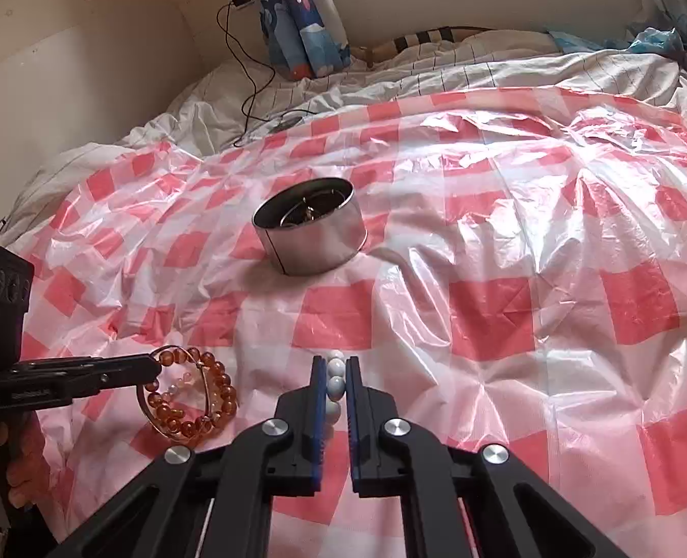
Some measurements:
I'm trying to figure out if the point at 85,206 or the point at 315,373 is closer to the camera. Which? The point at 315,373
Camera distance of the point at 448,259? 21.6 cm
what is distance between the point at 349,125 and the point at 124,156 44.3 cm
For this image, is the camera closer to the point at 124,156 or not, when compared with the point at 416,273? No
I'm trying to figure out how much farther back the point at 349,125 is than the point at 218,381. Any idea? 30.0 cm
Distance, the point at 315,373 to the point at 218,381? 12.1 cm
